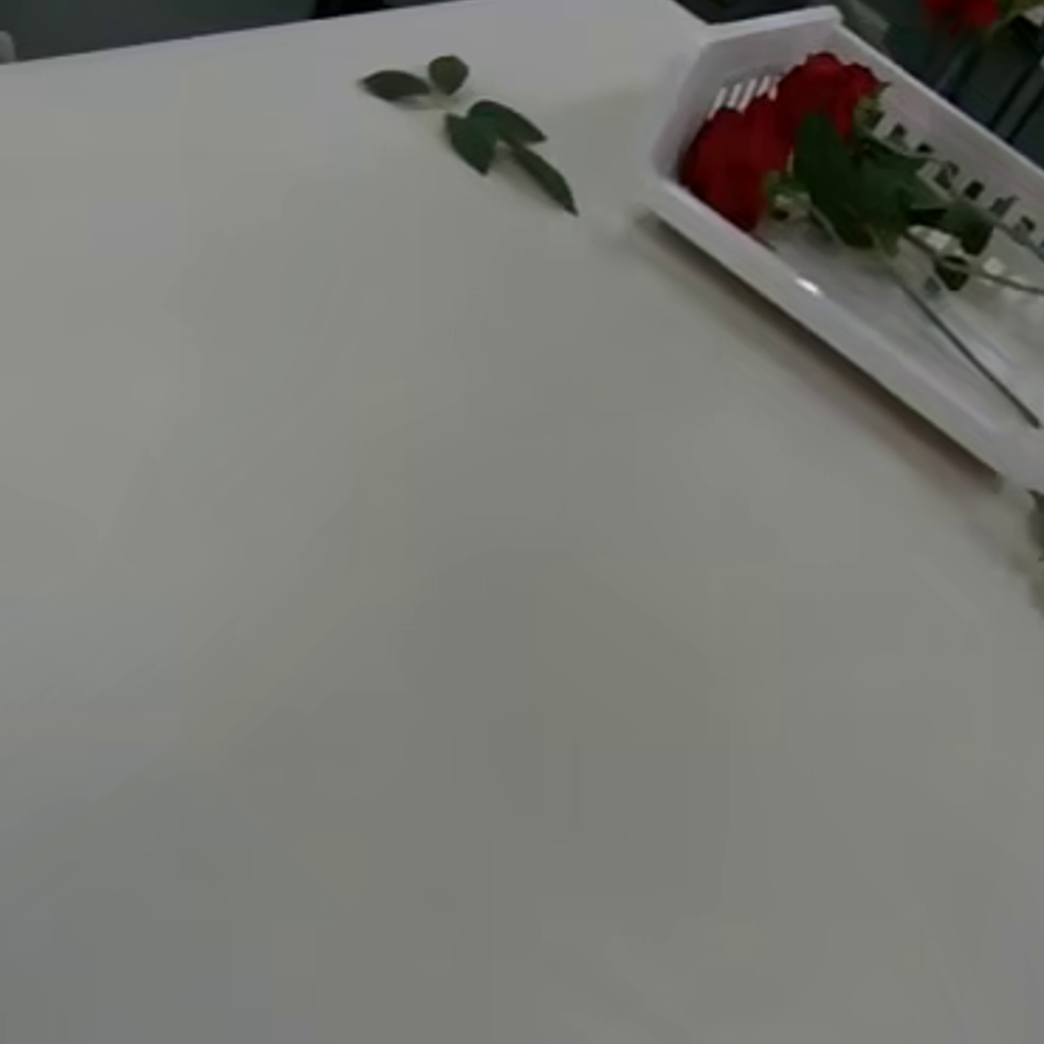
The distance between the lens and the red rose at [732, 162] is 29 inches.
